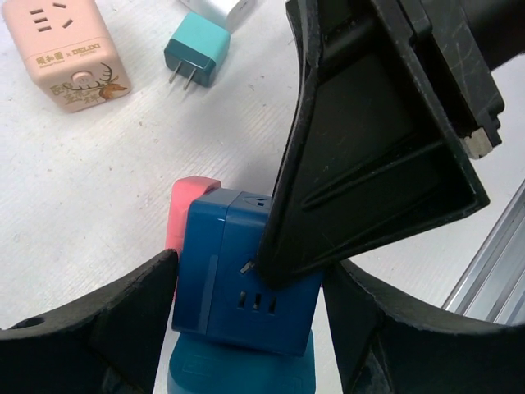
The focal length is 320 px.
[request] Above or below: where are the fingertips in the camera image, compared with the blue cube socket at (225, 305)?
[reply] above
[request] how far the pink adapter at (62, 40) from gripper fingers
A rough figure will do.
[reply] approx. 19 centimetres
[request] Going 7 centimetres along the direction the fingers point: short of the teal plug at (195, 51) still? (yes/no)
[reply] yes
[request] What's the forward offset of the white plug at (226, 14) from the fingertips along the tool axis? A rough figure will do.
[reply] approx. 21 centimetres
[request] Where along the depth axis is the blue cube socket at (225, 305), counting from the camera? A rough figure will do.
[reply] approx. 13 centimetres
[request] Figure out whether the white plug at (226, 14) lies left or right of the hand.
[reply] left
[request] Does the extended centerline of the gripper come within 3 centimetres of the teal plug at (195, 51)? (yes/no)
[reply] no
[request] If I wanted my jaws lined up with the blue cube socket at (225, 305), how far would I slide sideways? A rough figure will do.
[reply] left by 1 centimetre
